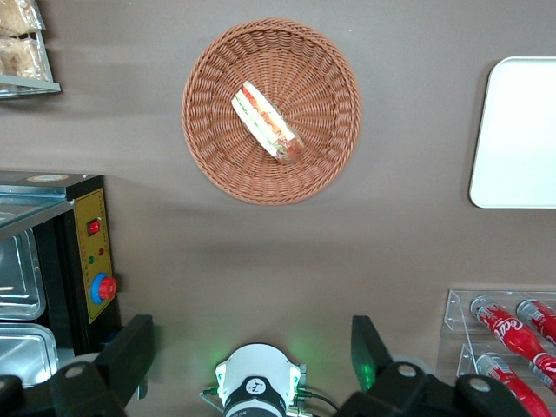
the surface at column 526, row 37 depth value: 56.5 centimeters
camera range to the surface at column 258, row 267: 68.2 centimeters
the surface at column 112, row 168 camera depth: 62.6 centimeters
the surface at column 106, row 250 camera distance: 64.6 centimeters
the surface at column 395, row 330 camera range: 72.4 centimeters
